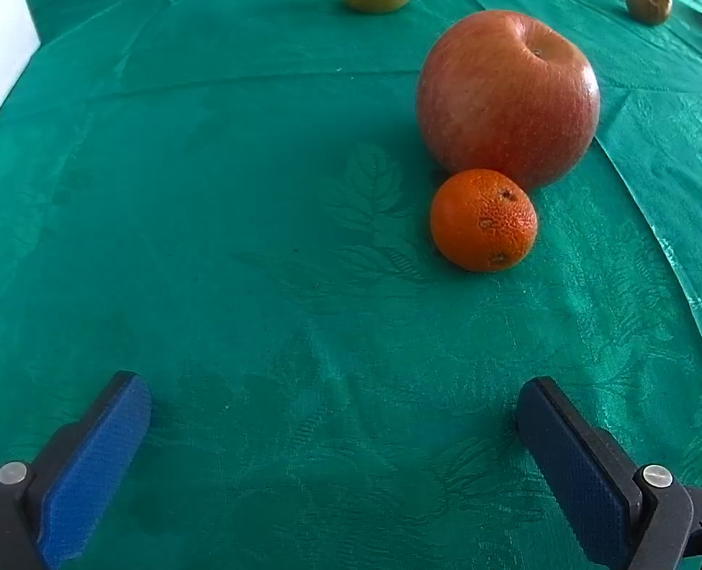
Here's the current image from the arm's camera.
the spot at pixel column 43, row 184 depth estimate ... 156 millimetres
big red apple position in the image ... column 508, row 98
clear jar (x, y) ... Not in view
true distance the spot at pixel column 511, row 545 to the spot at pixel column 114, row 66 ... 283 millimetres
pixel of the small orange ... column 483, row 219
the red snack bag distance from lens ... Red snack bag not found
